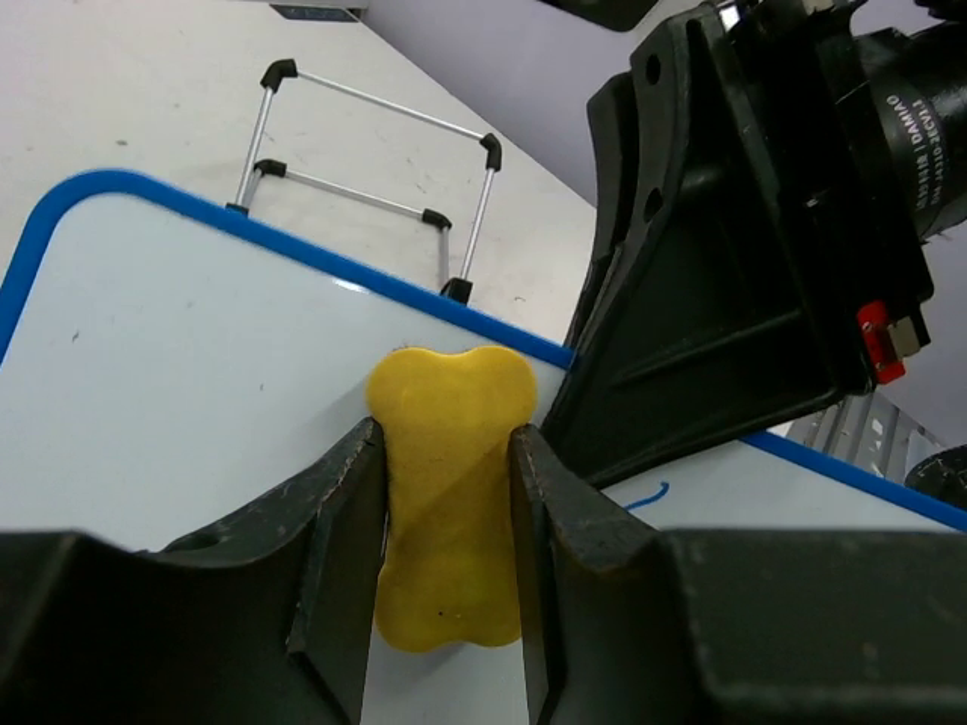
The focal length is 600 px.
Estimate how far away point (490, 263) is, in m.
0.492
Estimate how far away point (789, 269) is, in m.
0.140
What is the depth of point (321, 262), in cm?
14.6
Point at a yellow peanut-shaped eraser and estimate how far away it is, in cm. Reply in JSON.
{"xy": [446, 499], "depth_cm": 13.7}
